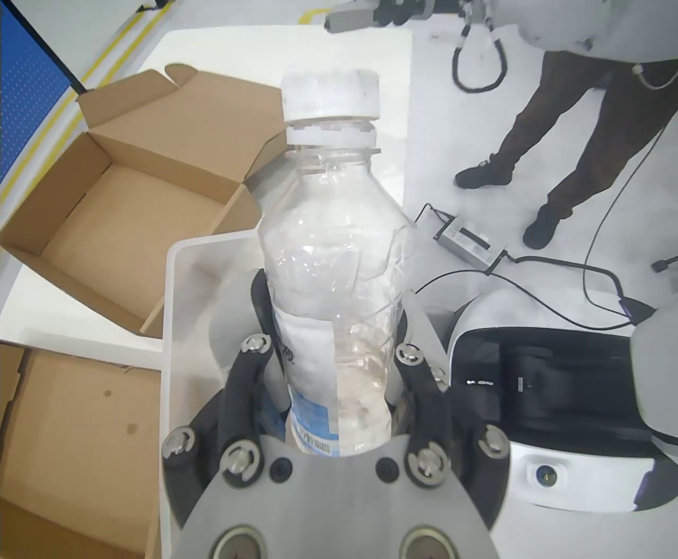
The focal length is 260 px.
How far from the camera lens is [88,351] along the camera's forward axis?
322mm

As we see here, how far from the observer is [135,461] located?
0.904ft

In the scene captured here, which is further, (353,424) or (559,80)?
(559,80)

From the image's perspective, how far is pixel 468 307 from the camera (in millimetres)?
789

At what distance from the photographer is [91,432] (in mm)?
286

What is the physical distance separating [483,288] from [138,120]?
120.1cm

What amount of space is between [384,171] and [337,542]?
0.428 meters

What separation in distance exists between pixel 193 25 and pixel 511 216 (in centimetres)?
296.5

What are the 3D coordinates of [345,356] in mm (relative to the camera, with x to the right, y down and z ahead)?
(4, 26, 103)

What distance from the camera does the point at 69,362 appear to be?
1.034 feet

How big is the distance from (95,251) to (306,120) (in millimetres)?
458

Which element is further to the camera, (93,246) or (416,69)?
(416,69)

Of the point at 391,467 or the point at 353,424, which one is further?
the point at 353,424

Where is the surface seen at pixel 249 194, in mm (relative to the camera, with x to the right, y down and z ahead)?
(-112, -127, 328)

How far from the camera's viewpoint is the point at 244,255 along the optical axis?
0.965ft

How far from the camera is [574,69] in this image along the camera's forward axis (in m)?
0.664

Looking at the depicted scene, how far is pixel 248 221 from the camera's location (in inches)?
13.83

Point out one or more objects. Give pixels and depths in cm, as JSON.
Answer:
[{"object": "white cap", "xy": [331, 100], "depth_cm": 7.9}]
